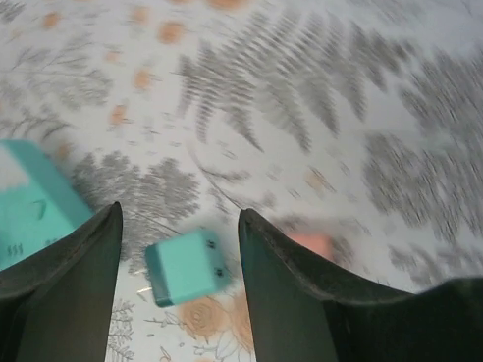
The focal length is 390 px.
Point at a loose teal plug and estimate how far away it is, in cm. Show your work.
Position in the image: (185, 269)
Edges: (149, 279), (222, 255)
Apparent size = √((222 − 149)² + (279 − 255)²) = 77 px
True size ≈ 4.9 cm
Depth = focal length × true size / apparent size = 390 × 4.9 / 77 = 24.8 cm
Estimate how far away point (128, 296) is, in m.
0.286
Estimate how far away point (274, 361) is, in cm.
8.9
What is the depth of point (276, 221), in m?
0.246
